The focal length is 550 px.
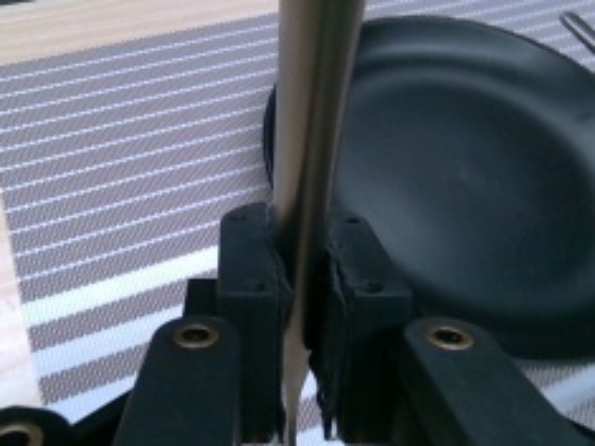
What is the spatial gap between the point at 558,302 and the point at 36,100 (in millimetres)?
278

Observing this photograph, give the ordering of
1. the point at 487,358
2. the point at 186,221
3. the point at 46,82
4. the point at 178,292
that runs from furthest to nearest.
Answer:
the point at 46,82 > the point at 186,221 > the point at 178,292 > the point at 487,358

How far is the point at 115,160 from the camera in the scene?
0.270m

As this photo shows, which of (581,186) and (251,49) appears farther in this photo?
(251,49)

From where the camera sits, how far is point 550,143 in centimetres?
31.1

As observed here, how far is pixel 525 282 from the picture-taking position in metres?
0.261

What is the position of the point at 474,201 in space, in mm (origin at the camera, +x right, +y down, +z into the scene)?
(87, -11, 283)

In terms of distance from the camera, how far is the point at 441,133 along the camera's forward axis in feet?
0.999

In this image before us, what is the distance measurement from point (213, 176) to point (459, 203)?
0.123 meters

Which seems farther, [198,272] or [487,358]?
[198,272]

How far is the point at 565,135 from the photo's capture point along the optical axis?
12.31 inches

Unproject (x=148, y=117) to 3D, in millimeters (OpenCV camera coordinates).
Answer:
(-81, -57, 290)

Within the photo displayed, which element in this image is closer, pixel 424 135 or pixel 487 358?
pixel 487 358

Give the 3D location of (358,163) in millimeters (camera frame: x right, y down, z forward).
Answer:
(30, -30, 283)

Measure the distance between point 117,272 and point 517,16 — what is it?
0.324m

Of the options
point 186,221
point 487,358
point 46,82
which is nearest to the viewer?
point 487,358

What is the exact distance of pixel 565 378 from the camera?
247 millimetres

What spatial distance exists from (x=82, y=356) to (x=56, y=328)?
1.7 centimetres

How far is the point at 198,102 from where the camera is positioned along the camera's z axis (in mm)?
302

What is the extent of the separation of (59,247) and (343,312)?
196mm

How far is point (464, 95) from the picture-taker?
0.321 meters

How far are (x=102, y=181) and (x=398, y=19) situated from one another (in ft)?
0.623

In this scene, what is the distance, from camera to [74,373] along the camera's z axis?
8.27 inches
